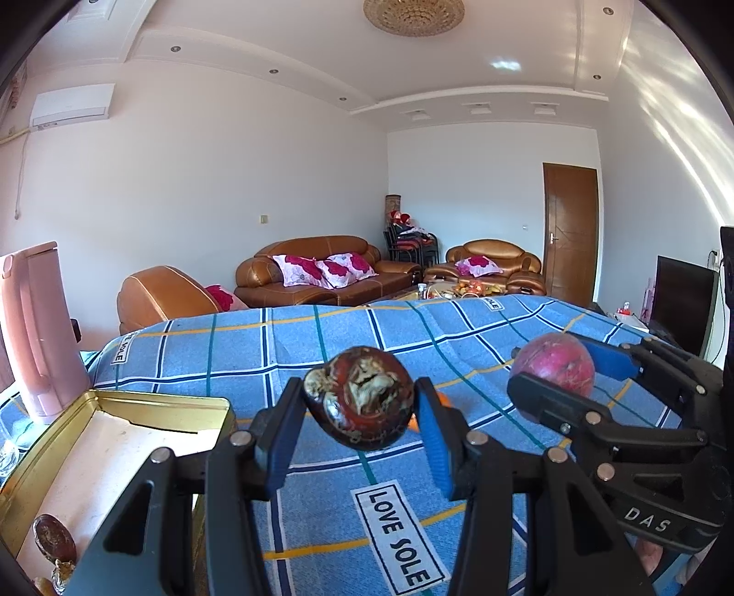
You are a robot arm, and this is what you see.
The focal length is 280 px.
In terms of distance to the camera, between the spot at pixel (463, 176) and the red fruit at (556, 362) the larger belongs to the spot at pixel (463, 176).
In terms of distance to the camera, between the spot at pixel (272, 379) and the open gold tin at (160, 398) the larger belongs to the spot at pixel (272, 379).
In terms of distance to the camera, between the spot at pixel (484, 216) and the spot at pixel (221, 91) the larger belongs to the spot at pixel (484, 216).
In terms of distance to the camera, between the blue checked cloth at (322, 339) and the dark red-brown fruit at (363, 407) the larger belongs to the blue checked cloth.
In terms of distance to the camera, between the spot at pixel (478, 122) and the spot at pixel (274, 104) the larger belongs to the spot at pixel (478, 122).
